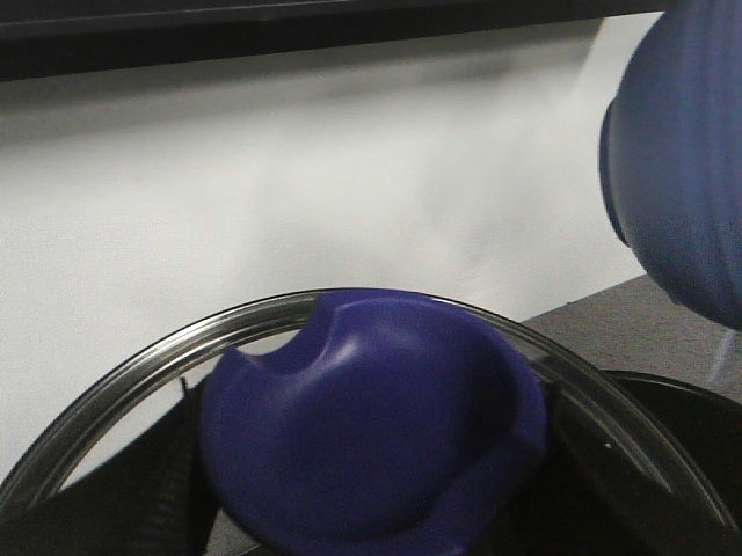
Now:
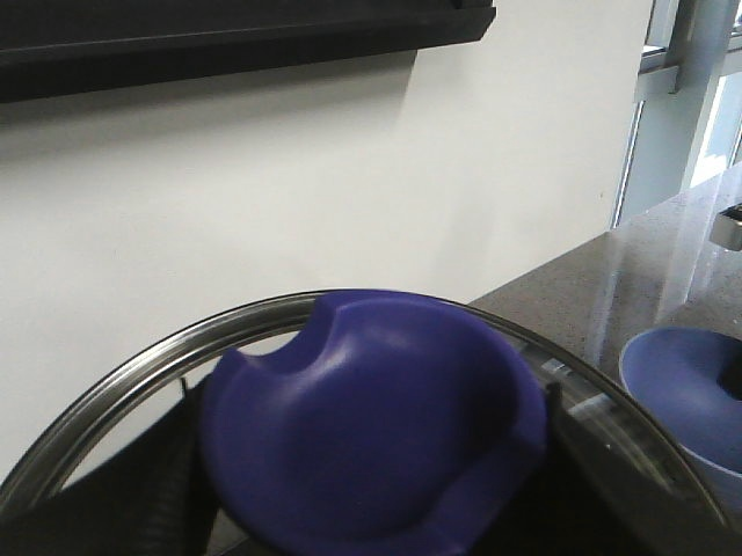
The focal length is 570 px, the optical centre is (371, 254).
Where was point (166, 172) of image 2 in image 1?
[352, 131]
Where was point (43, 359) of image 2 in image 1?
[236, 293]
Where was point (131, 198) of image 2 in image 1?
[321, 154]
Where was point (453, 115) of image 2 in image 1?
hidden
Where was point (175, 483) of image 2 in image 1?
on the gripper
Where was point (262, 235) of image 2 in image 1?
[425, 199]
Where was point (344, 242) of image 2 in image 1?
[498, 212]
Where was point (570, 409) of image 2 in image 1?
on the gripper
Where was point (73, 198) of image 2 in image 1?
[276, 150]
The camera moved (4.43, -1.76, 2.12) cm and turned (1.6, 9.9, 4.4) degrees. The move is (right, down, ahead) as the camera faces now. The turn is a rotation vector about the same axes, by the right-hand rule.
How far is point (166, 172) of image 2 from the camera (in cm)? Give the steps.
In image 1: (352, 131)
Lens distortion: small
Corrected for the turn = (352, 131) rotated by (-1.6, -9.9, -4.4) degrees = (243, 151)
Shift in x = 243 − 166 = 77 px
Pixels from centre = 243 − 371 = -128 px
Depth = (focal length × move right − pixels from centre × move ahead) ÷ shift = (570 × 4.43 − (-128) × 2.12) ÷ 77 = (2525.1 − (-271.36)) ÷ 77 = 2796.46 ÷ 77 = 36.3 cm
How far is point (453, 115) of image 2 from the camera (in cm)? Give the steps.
In image 1: hidden, so can't triangulate
Estimated depth ≈ 52.7 cm
